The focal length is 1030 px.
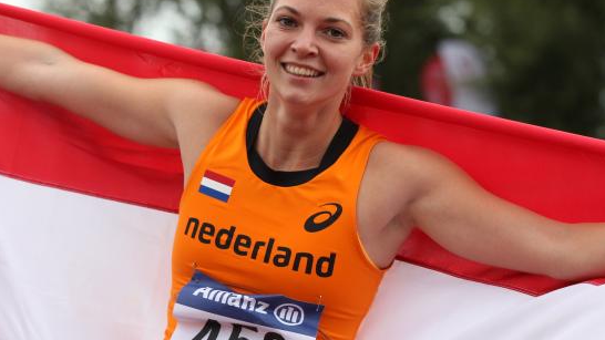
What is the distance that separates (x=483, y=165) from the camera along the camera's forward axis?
11.7ft

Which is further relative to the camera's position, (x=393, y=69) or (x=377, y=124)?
(x=393, y=69)

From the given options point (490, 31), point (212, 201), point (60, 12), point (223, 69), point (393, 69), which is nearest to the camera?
point (212, 201)

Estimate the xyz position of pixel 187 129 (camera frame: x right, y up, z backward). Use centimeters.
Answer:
(-37, 13, -337)

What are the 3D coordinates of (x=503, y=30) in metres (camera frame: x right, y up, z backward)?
(4.15, 2.88, -21.64)

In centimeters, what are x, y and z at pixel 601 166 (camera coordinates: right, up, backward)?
(99, 1, -348)

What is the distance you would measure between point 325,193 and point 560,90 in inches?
767

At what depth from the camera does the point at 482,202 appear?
3.21 metres

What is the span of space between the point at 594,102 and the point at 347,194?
63.7 feet

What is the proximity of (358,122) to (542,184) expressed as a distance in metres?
0.66

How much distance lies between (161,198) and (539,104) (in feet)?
61.9

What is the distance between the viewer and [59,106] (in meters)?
3.90

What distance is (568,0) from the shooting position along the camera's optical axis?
21807 millimetres

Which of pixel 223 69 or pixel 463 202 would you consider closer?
pixel 463 202

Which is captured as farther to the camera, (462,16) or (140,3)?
(140,3)

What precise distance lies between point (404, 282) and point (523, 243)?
60 centimetres

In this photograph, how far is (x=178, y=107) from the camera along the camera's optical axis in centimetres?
344

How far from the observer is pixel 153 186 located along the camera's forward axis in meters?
3.96

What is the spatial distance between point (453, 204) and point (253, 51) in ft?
3.69

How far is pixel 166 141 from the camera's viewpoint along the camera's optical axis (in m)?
3.54

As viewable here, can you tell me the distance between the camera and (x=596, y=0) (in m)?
21.5

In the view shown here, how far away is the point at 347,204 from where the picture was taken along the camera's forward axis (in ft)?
10.0

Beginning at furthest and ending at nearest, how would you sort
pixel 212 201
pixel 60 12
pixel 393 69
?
pixel 60 12 > pixel 393 69 > pixel 212 201
